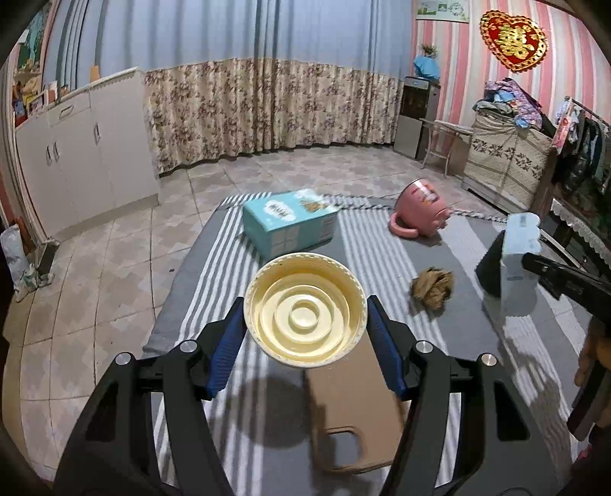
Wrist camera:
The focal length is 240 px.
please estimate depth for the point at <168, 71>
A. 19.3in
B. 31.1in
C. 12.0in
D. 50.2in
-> D.
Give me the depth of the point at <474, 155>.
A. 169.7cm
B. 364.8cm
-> A.
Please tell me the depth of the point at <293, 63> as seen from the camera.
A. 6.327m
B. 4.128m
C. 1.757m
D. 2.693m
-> C.
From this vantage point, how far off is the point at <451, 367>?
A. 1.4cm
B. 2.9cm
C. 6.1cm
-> C.
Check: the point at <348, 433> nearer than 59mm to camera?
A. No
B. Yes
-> A.
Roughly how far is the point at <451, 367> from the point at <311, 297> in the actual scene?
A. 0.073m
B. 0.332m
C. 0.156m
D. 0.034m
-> A.
